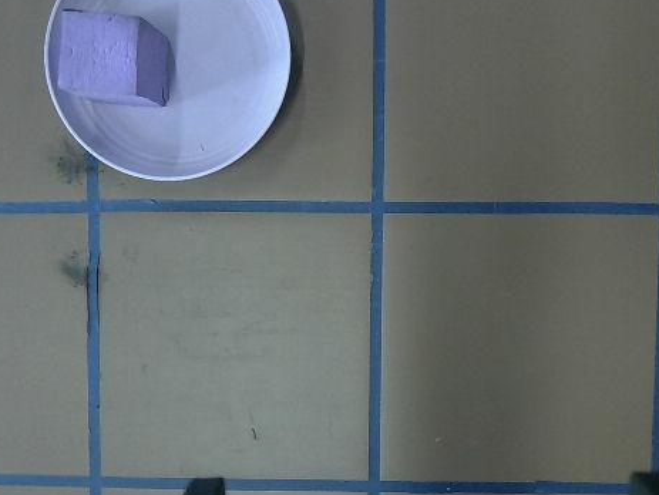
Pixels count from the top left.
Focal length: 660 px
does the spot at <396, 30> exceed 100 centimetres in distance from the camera Nope.
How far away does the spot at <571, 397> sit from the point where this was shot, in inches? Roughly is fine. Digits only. 21
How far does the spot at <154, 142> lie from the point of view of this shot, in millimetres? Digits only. 562
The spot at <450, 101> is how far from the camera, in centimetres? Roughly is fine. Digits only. 54
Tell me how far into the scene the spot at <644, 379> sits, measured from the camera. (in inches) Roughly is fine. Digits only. 21
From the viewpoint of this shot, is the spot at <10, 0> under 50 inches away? Yep.
